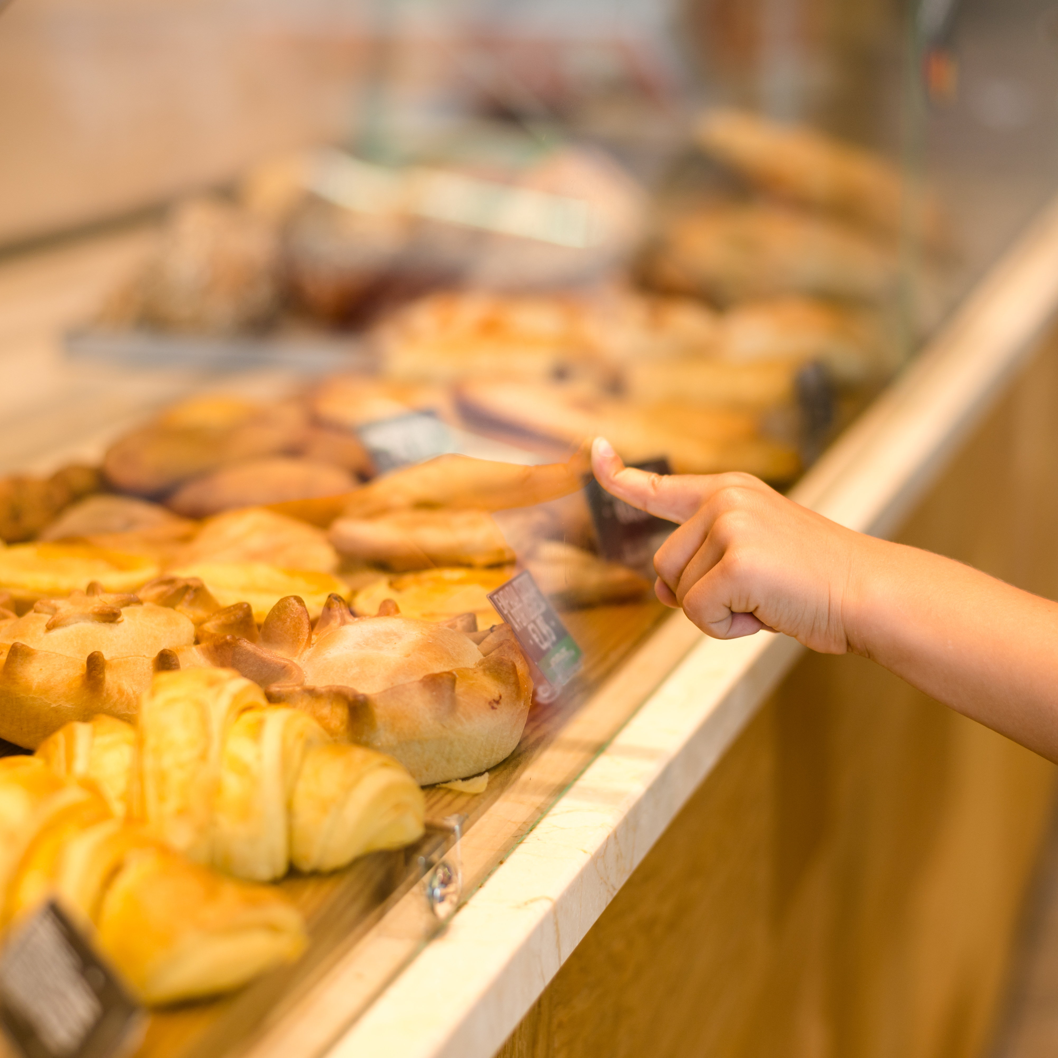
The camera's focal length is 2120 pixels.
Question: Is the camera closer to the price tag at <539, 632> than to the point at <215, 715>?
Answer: No.

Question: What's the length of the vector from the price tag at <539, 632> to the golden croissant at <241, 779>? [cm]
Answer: 19.8 cm.

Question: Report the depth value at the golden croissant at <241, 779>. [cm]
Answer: 74.8 cm.

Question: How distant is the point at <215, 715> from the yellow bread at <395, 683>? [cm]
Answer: 8.6 cm.

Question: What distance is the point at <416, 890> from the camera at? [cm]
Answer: 78.8 cm.

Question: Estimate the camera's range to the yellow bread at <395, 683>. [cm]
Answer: 81.8 cm.

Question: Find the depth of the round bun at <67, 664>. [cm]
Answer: 84.1 cm.

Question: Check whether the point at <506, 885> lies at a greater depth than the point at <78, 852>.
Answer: Yes.

